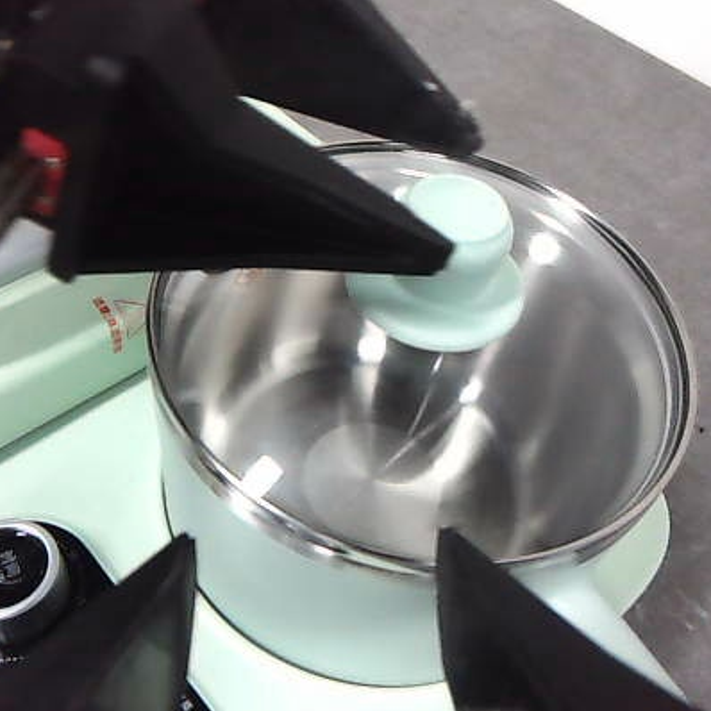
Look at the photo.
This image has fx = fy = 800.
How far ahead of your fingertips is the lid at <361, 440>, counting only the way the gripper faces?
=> 17.6 cm
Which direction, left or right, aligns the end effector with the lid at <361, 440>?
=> right
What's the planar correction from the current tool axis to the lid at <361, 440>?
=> right 1.8 cm, down 6.8 cm
